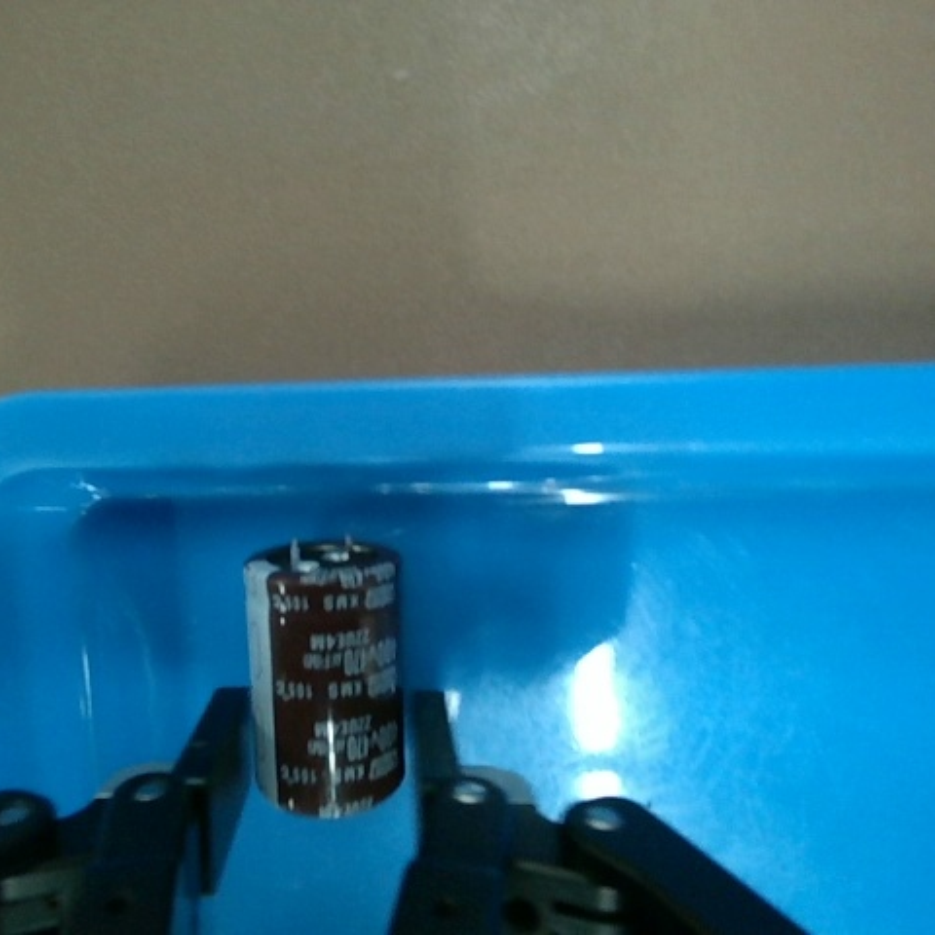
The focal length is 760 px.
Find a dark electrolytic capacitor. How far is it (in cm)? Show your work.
Location: (322, 598)
Edge pixels: (321, 543), (329, 817)
Apparent size = √((329 − 321)² + (817 − 543)²) = 274 px
Actual size ≈ 4.8 cm
Depth = focal length × actual size ÷ apparent size = 760 × 4.8 ÷ 274 = 13.3 cm
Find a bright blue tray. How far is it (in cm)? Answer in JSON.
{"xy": [700, 595], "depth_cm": 14.9}
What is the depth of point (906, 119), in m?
0.14
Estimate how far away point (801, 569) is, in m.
0.14
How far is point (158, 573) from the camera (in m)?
0.16
